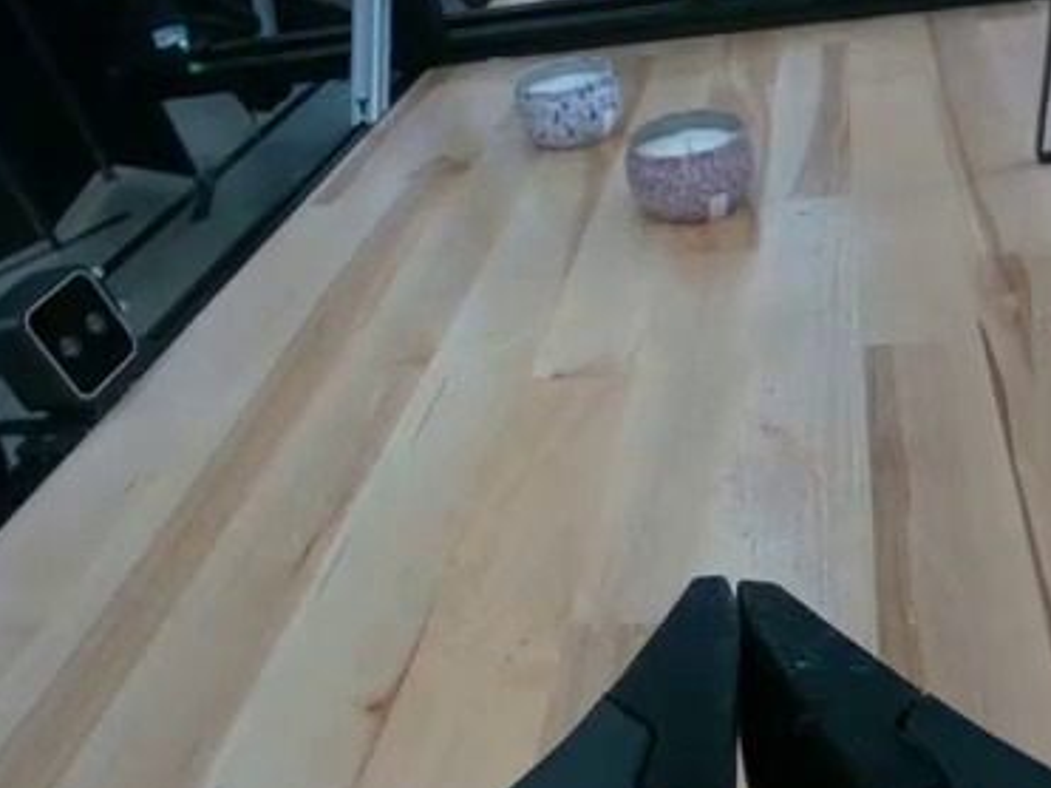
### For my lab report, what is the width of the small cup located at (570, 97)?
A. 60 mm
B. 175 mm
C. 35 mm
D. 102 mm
A

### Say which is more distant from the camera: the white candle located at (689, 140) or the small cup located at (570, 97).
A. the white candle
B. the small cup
B

